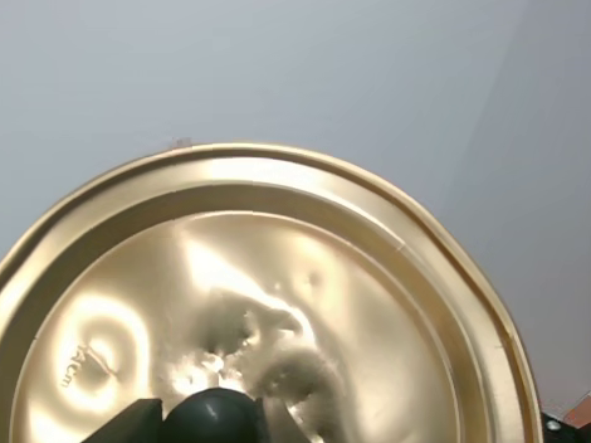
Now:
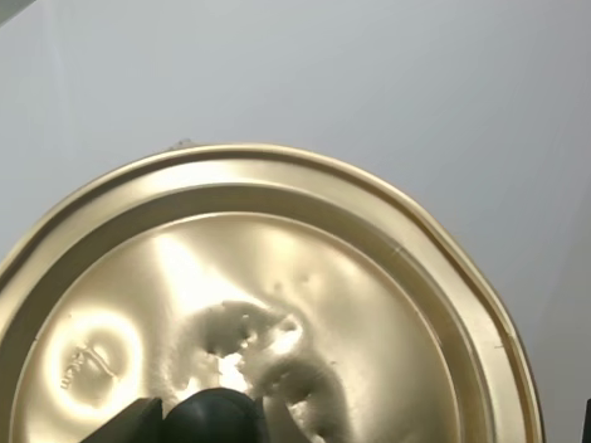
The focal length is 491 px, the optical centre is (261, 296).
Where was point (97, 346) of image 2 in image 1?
moved
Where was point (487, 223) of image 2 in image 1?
hidden
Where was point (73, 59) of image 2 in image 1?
out of view
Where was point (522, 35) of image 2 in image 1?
[410, 25]
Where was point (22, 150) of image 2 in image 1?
out of view
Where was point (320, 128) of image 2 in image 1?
[198, 86]
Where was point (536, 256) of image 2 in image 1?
hidden
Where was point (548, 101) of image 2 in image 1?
[428, 97]
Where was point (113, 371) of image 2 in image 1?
moved
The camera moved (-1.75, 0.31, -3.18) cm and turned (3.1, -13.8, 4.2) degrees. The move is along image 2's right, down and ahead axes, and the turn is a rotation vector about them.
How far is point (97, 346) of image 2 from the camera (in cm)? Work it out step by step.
Same point in image 1: it moved, so can't triangulate
Estimated depth ≈ 14.6 cm
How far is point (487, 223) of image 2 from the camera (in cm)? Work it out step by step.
Same point in image 1: hidden, so can't triangulate
Estimated depth ≈ 45.3 cm
